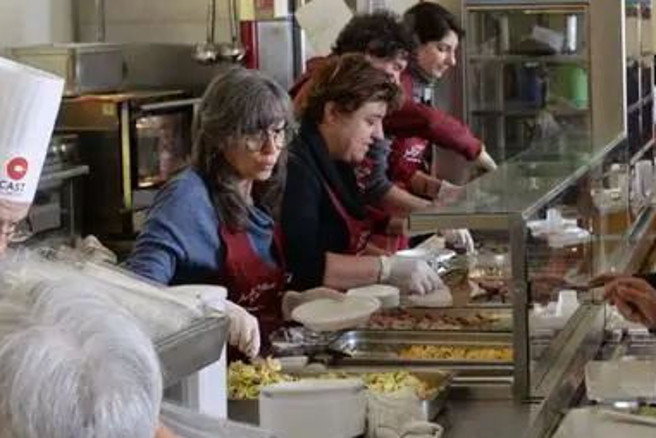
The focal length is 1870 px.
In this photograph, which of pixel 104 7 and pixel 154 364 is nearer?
pixel 154 364

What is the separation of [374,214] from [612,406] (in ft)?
5.46

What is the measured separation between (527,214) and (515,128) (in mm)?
7288

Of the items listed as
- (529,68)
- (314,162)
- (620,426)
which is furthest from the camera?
(529,68)

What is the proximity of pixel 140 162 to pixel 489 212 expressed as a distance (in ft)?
12.8

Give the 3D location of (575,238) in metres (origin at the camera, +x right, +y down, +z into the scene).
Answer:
(0.66, 0.05, 4.95)

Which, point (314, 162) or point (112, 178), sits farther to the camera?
point (112, 178)

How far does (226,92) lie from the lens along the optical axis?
14.9 feet

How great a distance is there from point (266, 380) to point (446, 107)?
7302 mm

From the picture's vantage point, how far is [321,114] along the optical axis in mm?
5525

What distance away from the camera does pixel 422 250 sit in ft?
17.8

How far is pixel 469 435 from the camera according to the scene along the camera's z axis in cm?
373

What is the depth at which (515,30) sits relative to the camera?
37.8 ft

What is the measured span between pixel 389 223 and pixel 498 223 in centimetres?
208

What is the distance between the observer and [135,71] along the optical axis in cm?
843

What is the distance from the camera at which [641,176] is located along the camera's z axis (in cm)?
799

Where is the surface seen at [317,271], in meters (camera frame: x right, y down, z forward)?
(-0.03, 0.15, 5.26)

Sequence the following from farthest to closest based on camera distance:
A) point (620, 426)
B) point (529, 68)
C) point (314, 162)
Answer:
point (529, 68) → point (314, 162) → point (620, 426)

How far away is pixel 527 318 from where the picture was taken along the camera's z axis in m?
4.07

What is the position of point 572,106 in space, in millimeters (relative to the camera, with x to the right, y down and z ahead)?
(1470, -679, 11226)

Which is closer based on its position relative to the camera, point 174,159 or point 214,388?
point 214,388

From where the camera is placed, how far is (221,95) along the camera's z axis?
4540mm

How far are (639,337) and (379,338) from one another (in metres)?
1.03
